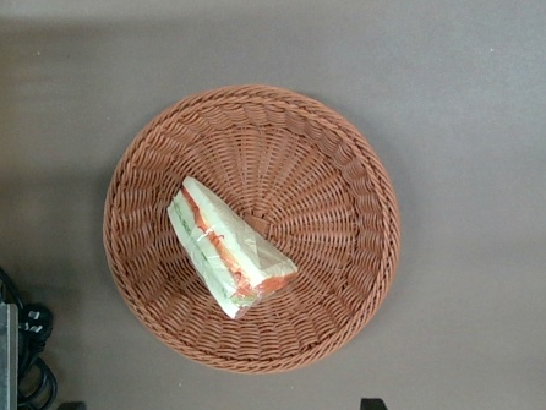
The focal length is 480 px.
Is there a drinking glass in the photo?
No, there is no drinking glass in the photo.
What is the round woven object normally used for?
Holding or serving items
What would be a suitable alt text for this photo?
Wrapped sandwich in a round brown wicker basket
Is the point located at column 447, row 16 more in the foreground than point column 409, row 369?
Yes
